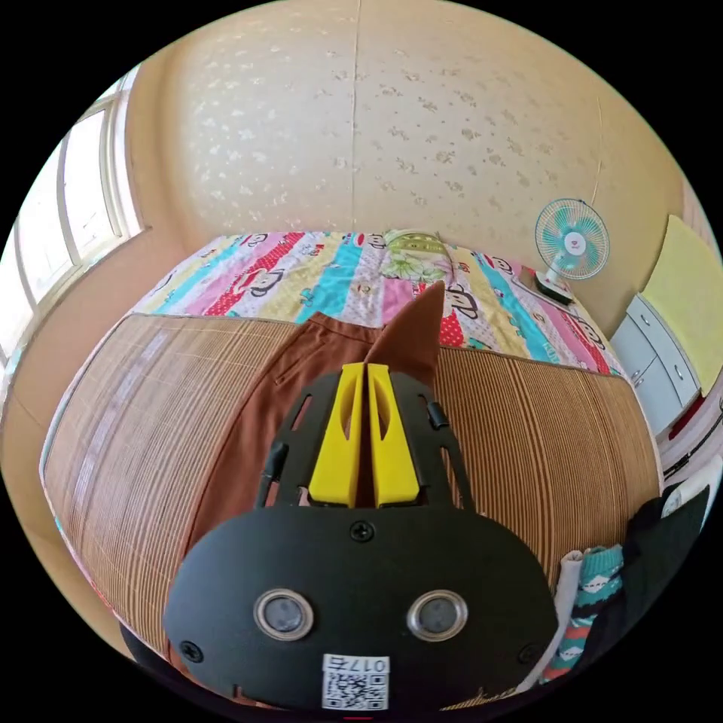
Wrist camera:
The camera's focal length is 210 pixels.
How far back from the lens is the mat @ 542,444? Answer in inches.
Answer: roughly 12.5 in
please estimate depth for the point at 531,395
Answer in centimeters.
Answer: roughly 39.1 cm
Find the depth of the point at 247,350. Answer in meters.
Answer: roughly 0.449 m
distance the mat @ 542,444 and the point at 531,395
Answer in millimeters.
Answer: roughly 121 mm
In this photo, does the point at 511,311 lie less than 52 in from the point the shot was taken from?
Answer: yes
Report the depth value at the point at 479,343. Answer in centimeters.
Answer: roughly 48.6 cm
